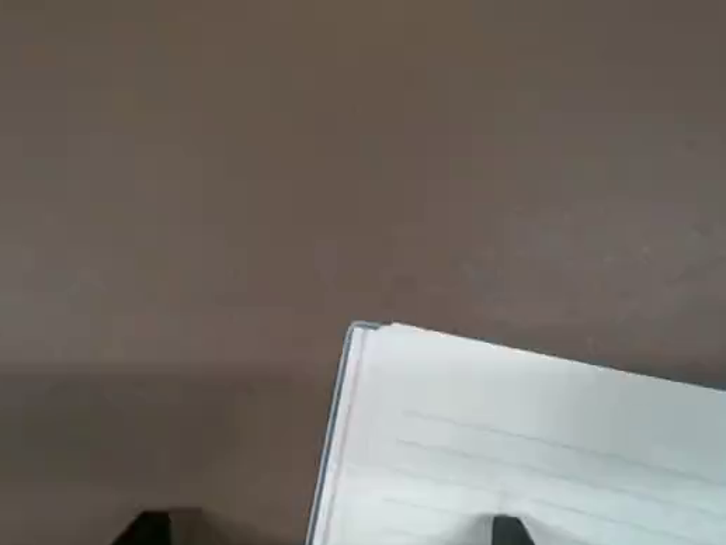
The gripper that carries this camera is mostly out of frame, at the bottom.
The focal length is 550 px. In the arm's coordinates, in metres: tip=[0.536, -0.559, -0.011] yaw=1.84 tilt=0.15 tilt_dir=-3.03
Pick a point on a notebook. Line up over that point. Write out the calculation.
Notebook: at (657, 490)
Spot straight below the gripper: (333, 521)
Offset right in the image ≈ 0.085 m
Offset up in the image ≈ 0.013 m
Image right, in the arm's axes = (cos(yaw), sin(yaw)) = (cos(1.84), sin(1.84)) = (-0.266, 0.964)
Image up, in the arm's axes = (-sin(yaw), cos(yaw)) = (-0.964, -0.266)
Move = offset right · image right + offset up · image up = 0.085 · (-0.266, 0.964) + 0.013 · (-0.964, -0.266) = (-0.035, 0.078) m
Target = tip + move = (0.536, -0.559) + (-0.035, 0.078) = (0.501, -0.481) m
Length of the move = √((-0.035)² + 0.078²) = 0.085 m
Already lined up (within 0.02 m)? 0.085 ≥ 0.02, so no
